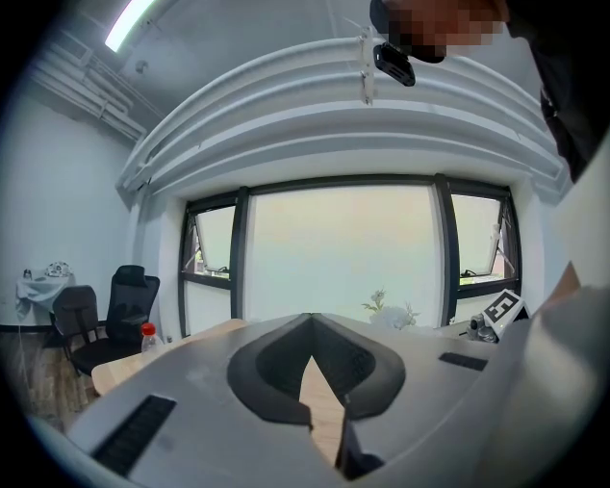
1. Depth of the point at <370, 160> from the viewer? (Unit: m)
The depth is 0.803m.
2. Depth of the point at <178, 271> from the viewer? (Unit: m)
The depth is 1.345m.
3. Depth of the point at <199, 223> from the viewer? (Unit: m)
The depth is 1.493m.
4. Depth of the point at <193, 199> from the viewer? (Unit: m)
The depth is 1.406m.
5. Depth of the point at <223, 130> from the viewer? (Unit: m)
The depth is 0.755m.
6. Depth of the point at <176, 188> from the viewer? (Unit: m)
The depth is 1.194m.
